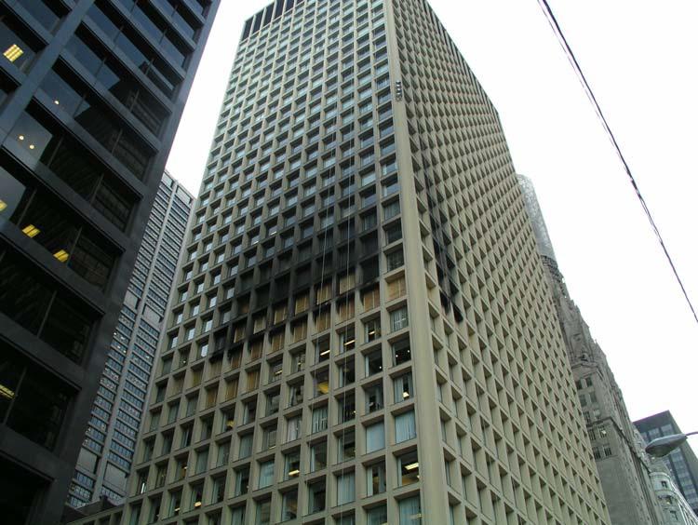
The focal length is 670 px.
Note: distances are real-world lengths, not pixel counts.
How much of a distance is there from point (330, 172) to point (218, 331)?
59.9ft

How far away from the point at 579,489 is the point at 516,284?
2216 centimetres

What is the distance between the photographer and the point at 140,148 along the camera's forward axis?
1405 inches

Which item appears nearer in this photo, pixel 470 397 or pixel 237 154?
pixel 470 397

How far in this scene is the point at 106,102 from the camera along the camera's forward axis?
33.9 metres

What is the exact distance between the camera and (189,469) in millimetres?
48312

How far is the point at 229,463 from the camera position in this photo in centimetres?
4628

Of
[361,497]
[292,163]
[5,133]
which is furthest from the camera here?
[292,163]

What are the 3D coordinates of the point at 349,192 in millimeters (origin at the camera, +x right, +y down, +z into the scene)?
(41, -6183, 58844)

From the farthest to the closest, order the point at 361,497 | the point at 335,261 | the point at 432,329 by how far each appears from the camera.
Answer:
the point at 335,261, the point at 432,329, the point at 361,497

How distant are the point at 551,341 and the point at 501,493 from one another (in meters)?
37.8

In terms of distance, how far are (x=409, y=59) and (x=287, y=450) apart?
162 ft

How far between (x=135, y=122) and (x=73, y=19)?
572cm

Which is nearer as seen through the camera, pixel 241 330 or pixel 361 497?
pixel 361 497

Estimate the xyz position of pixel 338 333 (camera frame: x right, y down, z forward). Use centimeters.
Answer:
(-77, 512, 4806)

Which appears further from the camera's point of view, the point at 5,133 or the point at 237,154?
the point at 237,154

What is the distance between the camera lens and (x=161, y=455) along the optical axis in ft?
169

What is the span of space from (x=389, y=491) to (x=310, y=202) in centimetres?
3220

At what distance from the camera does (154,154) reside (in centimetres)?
3625

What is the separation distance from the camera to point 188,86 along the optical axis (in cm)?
4078

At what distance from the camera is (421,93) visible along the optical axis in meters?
73.0

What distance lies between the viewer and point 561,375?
76.1 m

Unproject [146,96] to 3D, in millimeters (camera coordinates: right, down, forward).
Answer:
(-11229, -9216, 37094)
